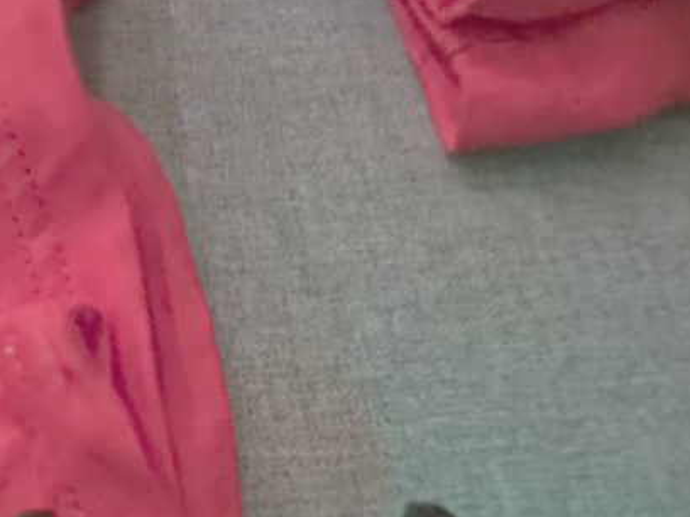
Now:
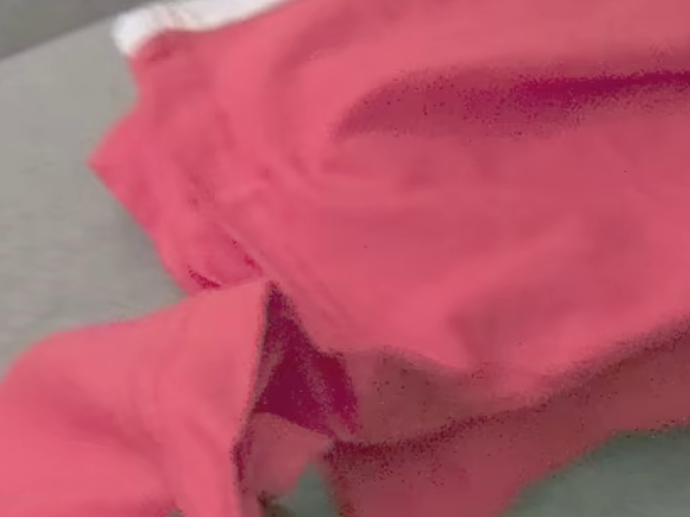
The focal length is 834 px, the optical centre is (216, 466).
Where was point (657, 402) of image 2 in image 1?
out of view
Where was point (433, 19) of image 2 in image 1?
out of view
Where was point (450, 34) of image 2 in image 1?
out of view
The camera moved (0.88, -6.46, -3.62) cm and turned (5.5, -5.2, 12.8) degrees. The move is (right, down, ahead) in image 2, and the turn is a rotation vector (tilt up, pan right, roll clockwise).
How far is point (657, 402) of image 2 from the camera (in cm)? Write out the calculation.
Match in image 1: out of view, so can't triangulate
Depth by eye ≈ 15.9 cm
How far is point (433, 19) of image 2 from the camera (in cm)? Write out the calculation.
Match in image 1: out of view, so can't triangulate
Depth by eye ≈ 19.4 cm
